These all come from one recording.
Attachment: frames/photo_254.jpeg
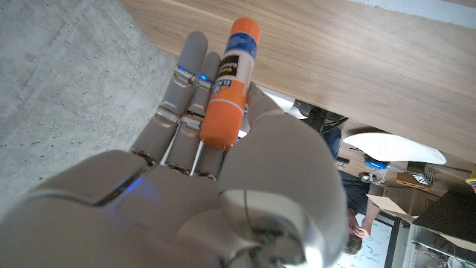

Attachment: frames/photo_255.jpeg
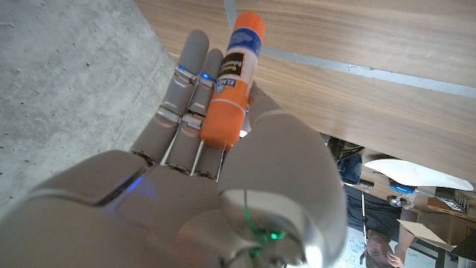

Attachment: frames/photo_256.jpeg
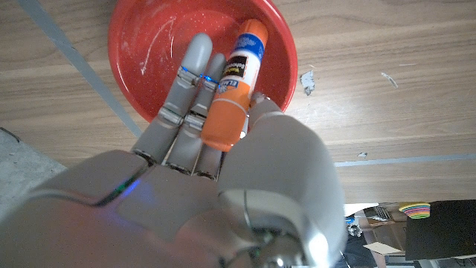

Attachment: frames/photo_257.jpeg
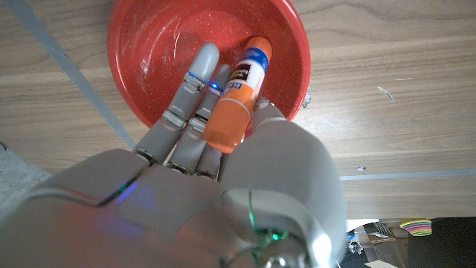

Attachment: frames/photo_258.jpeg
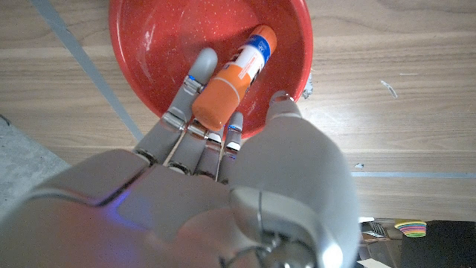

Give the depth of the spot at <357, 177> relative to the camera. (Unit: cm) 36cm
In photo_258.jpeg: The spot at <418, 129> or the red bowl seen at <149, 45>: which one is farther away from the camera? The spot at <418, 129>
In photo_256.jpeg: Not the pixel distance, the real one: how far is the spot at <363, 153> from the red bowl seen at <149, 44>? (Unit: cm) 39cm
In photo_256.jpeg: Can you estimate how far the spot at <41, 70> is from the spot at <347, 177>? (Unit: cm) 57cm
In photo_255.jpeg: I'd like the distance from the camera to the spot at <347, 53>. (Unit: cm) 24cm
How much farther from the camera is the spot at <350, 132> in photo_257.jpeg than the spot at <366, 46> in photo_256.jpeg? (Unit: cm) 8cm
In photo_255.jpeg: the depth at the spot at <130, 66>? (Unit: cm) 38cm
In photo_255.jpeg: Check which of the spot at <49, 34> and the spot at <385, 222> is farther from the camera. The spot at <385, 222>
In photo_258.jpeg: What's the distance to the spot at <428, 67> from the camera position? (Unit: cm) 18cm
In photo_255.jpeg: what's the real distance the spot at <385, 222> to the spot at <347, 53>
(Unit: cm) 153cm
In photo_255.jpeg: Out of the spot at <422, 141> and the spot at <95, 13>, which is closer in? The spot at <95, 13>
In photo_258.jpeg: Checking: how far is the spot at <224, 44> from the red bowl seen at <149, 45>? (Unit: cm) 7cm
